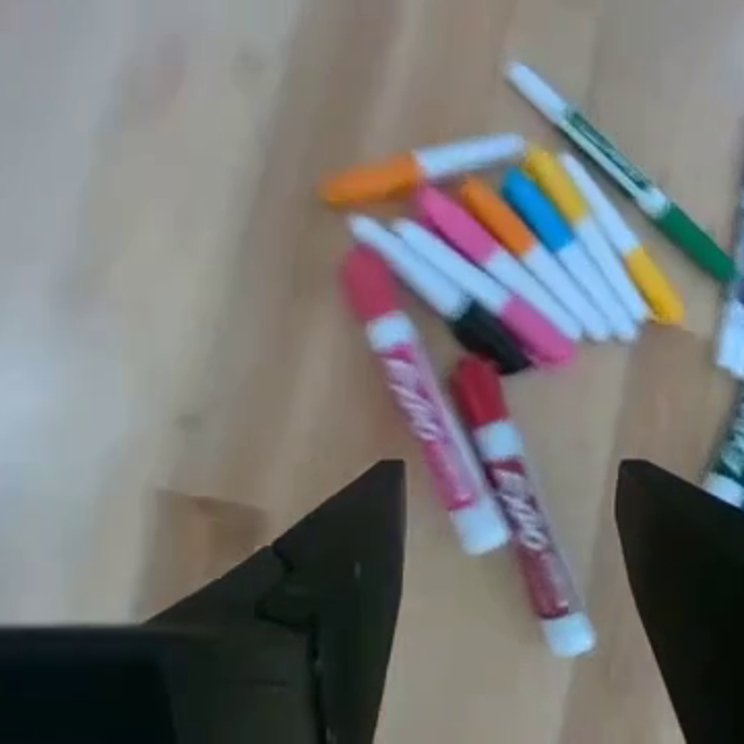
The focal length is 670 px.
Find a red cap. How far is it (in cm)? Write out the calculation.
Location: (478, 389)
Edge pixels: (467, 358), (487, 424)
Size in pixels = sqrt((487 - 467)**2 + (424 - 358)**2) = 69 px
Physical size ~ 2.6 cm
Distance = focal length * physical size / size in pixels = 670 * 2.6 / 69 = 25.2 cm
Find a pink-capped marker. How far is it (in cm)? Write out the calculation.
Location: (455, 224)
Edge pixels: (418, 191), (579, 336)
Size in pixels = sqrt((579 - 418)**2 + (336 - 191)**2) = 217 px
Physical size ~ 8.7 cm
Distance = focal length * physical size / size in pixels = 670 * 8.7 / 217 = 26.9 cm
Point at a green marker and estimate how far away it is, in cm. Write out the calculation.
Location: (573, 125)
Edge pixels: (509, 65), (732, 278)
Size in pixels = sqrt((732 - 509)**2 + (278 - 65)**2) = 308 px
Physical size ~ 13.8 cm
Distance = focal length * physical size / size in pixels = 670 * 13.8 / 308 = 30.0 cm
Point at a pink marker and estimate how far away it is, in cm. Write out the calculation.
Location: (366, 280)
Edge pixels: (353, 251), (489, 548)
Size in pixels = sqrt((489 - 353)**2 + (548 - 251)**2) = 327 px
Physical size ~ 11.9 cm
Distance = focal length * physical size / size in pixels = 670 * 11.9 / 327 = 24.4 cm
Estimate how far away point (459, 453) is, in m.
0.245
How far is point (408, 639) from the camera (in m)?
0.246
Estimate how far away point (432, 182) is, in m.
0.263
